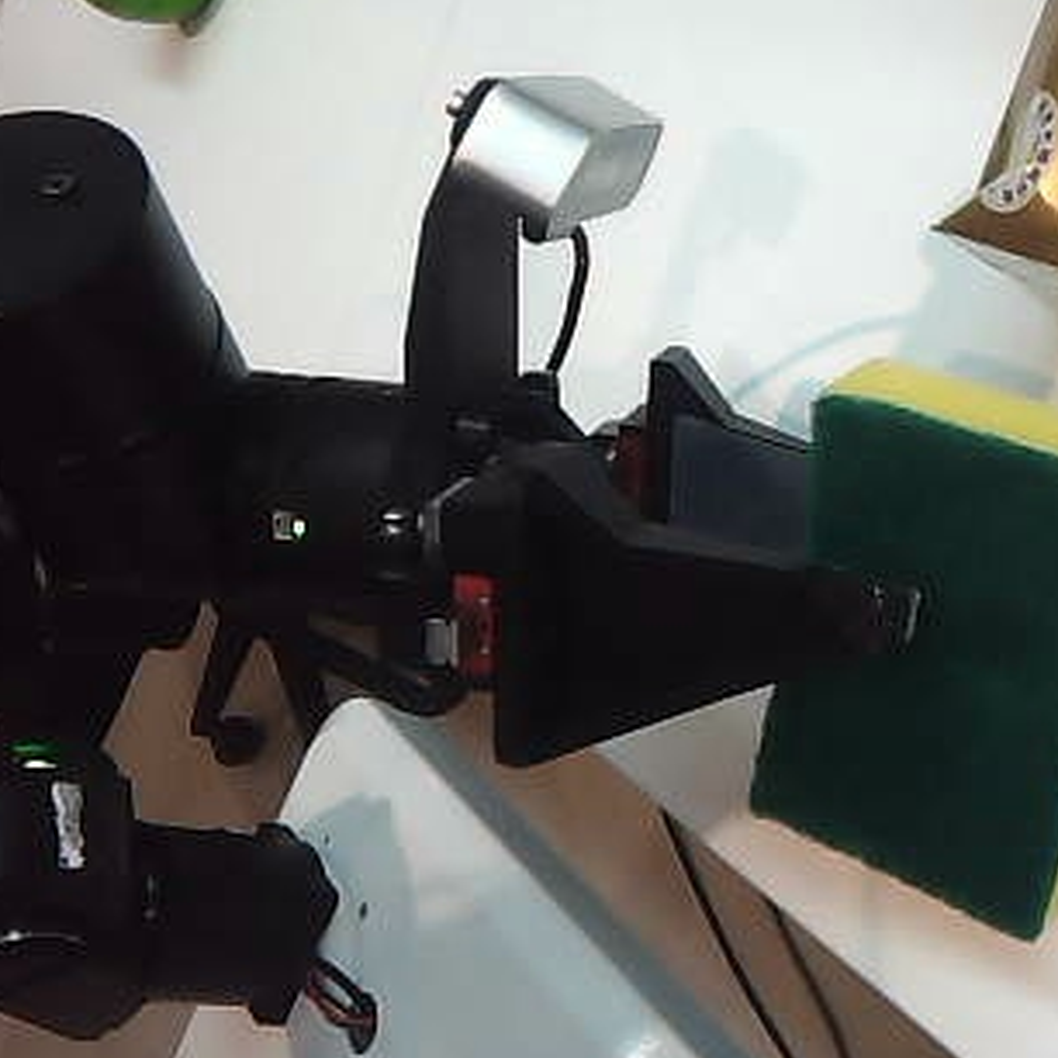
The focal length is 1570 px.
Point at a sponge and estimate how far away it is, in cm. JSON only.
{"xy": [945, 758], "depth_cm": 33.3}
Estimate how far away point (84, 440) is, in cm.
30.5
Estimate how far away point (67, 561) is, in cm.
34.0
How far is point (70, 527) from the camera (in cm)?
32.7
